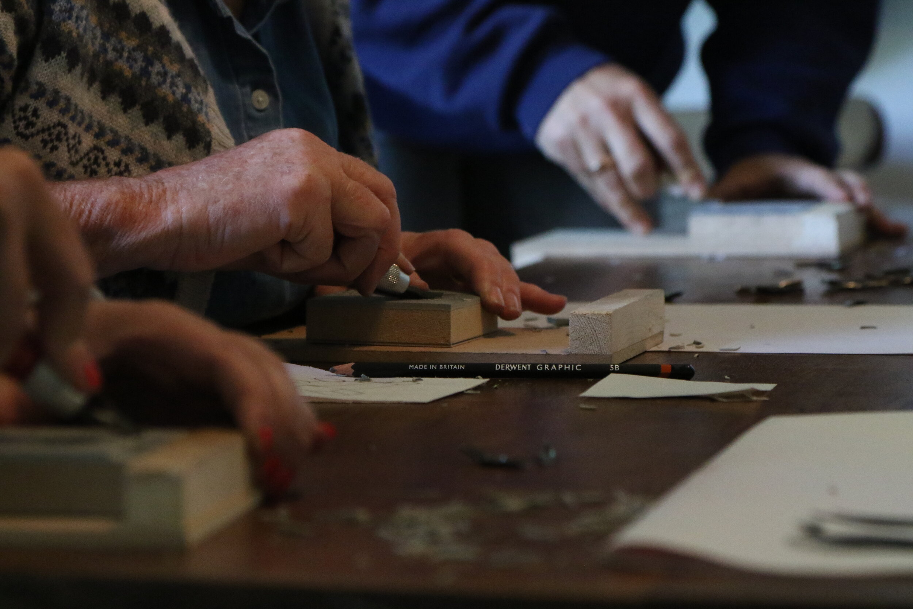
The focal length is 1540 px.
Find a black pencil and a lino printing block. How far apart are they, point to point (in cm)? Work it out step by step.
Black pencil: pixel (516, 370), depth ≈ 73.0 cm
Lino printing block: pixel (397, 319), depth ≈ 79.5 cm
Difference across the image ≈ 6.3 cm
Depth difference = 79.5 - 73.0 = 6.5 cm
Total distance = sqrt(difference across the image^2 + depth difference^2) = sqrt(6.3^2 + 6.5^2) = 9.1 cm
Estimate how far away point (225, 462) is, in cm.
52.7
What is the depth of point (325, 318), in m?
0.804
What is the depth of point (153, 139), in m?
0.836
